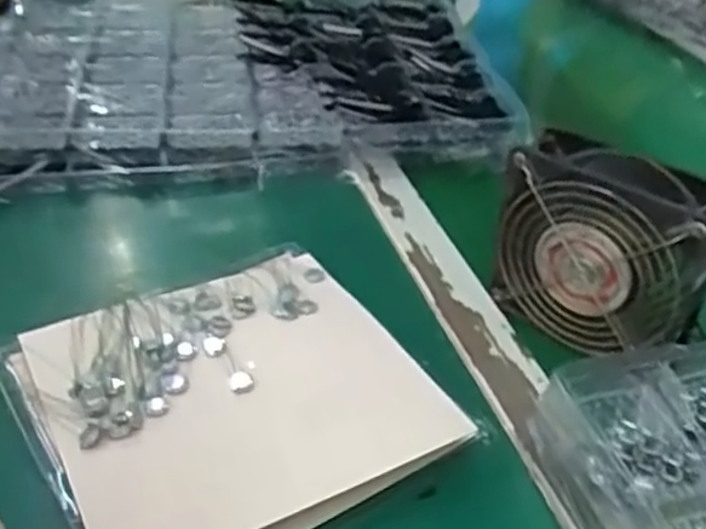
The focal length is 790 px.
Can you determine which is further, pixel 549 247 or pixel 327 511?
pixel 549 247

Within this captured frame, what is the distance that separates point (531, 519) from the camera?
1.266ft

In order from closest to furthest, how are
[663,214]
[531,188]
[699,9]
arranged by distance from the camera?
1. [663,214]
2. [531,188]
3. [699,9]

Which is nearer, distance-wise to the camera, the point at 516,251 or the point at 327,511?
the point at 327,511

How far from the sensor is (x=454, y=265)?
1.791 feet

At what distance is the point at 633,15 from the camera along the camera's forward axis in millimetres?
1053

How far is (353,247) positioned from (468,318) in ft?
0.636

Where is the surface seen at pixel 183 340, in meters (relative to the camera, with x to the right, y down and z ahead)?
(-0.097, 0.044, 0.450)

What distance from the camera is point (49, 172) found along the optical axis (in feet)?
1.969

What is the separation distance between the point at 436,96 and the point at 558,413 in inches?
14.31

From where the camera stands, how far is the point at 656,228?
43.0 cm

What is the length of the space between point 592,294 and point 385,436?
0.167 meters

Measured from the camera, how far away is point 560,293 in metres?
0.487

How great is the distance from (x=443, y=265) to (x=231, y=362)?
0.178 metres

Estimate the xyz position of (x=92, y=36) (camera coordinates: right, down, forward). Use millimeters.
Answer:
(-259, -225, 799)

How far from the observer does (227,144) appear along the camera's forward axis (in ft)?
2.060

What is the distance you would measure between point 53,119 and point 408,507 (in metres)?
0.458

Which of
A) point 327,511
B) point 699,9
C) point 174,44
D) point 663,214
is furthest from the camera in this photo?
point 699,9

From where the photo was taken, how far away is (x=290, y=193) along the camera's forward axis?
0.639 metres

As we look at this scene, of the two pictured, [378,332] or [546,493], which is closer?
[546,493]

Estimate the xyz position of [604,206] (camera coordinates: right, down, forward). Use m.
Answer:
(0.139, -0.032, 0.447)

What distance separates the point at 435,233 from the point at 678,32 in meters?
0.535

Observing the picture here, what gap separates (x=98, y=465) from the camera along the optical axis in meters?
0.385
